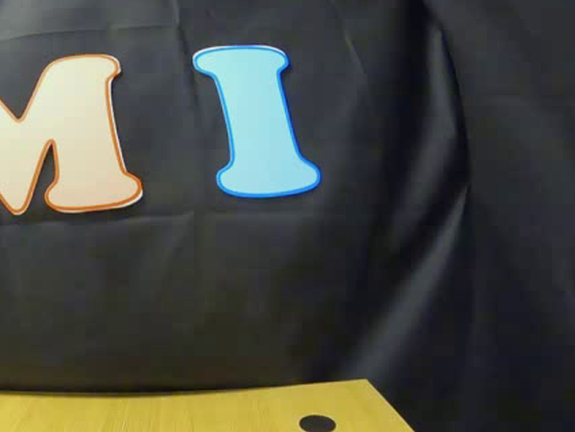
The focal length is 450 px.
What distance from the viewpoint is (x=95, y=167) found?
67.7 centimetres

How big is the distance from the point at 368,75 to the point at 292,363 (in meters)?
0.670

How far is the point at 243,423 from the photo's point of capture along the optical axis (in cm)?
60.8

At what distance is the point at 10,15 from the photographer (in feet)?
2.189

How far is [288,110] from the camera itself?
2.683ft

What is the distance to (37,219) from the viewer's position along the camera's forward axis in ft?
2.069

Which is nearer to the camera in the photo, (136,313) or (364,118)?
(136,313)

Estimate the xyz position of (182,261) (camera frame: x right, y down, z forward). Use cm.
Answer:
(-17.5, 8.6, 71.1)

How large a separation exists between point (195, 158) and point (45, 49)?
1.182ft

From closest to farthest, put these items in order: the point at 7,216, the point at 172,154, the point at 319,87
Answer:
the point at 7,216
the point at 172,154
the point at 319,87

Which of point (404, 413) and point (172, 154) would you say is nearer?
point (172, 154)

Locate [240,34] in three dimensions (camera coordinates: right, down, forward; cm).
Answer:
(-4.5, -40.5, 82.0)

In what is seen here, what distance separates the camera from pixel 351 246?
838 mm

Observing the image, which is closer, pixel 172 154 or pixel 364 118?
pixel 172 154

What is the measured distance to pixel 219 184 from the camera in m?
0.749

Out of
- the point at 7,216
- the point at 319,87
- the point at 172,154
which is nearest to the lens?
the point at 7,216

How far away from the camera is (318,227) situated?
80.9 cm

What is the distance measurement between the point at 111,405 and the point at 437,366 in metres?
0.719

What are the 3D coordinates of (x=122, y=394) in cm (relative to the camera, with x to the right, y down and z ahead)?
(-26.6, 34.6, 65.2)

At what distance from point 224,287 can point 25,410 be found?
1.358 feet

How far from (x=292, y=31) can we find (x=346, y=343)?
696 millimetres

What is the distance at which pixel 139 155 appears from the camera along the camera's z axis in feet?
2.323

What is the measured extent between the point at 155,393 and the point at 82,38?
74.7 centimetres
